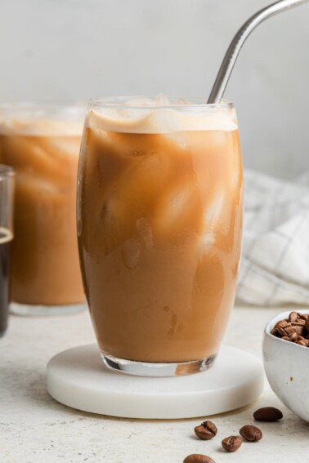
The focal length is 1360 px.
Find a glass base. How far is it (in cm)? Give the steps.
Location: (157, 367)
Endpoints: (105, 364), (208, 367)
Span in the image = sqrt((208 - 105)^2 + (367 - 364)^2) = 103 px
True span ≈ 4.8 cm
Depth = focal length * true span / span in the image = 1360 * 4.8 / 103 = 63.4 cm
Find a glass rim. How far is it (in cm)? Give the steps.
Location: (149, 106)
Endpoints: (88, 101), (232, 103)
Span in the image = sqrt((232 - 88)^2 + (103 - 101)^2) = 144 px
True span ≈ 6.7 cm
Depth = focal length * true span / span in the image = 1360 * 6.7 / 144 = 63.3 cm
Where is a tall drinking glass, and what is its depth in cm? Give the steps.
Location: (158, 230)
Endpoints: (158, 375), (161, 98)
Span in the image = sqrt((161 - 158)^2 + (375 - 98)^2) = 277 px
True span ≈ 12.6 cm
Depth = focal length * true span / span in the image = 1360 * 12.6 / 277 = 61.9 cm
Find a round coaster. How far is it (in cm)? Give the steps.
Location: (154, 393)
Endpoints: (47, 385), (261, 388)
Span in the image = sqrt((261 - 47)^2 + (388 - 385)^2) = 214 px
True span ≈ 9.7 cm
Depth = focal length * true span / span in the image = 1360 * 9.7 / 214 = 61.6 cm
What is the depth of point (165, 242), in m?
0.615
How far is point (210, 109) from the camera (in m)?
0.617
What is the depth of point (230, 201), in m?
0.626
